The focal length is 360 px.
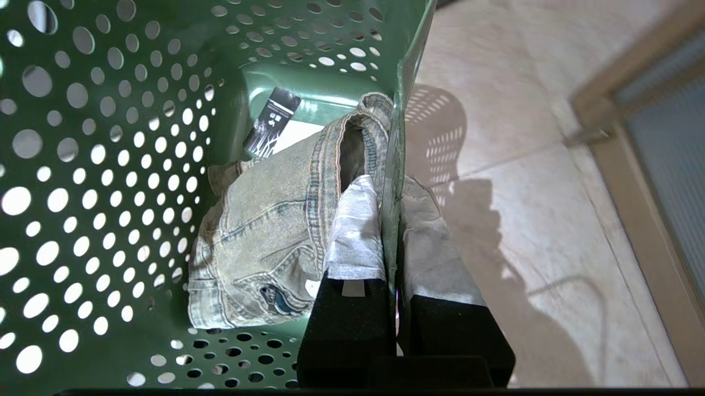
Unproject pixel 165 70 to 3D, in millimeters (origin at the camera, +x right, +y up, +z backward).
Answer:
(-138, 96, -264)

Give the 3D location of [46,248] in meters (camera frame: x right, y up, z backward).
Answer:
(-0.169, -0.027, -0.197)

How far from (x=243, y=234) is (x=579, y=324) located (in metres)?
0.427

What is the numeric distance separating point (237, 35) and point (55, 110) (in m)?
0.160

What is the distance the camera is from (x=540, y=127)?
53.6 cm

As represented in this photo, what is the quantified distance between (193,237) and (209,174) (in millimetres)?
64

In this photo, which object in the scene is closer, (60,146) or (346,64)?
(60,146)

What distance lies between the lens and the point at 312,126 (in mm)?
397

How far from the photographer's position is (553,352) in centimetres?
43.3

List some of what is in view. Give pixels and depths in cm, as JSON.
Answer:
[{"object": "pale tiled floor", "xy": [513, 164], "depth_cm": 52.7}]

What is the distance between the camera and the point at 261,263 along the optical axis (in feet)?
0.875

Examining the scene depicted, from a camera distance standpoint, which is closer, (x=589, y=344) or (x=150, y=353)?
(x=150, y=353)

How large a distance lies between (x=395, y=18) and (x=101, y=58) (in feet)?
0.623

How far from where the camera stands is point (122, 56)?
0.223 m

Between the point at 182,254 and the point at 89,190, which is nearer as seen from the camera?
the point at 89,190

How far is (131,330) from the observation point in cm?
25.3

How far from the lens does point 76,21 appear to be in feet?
0.628

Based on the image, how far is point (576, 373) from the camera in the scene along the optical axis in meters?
0.424
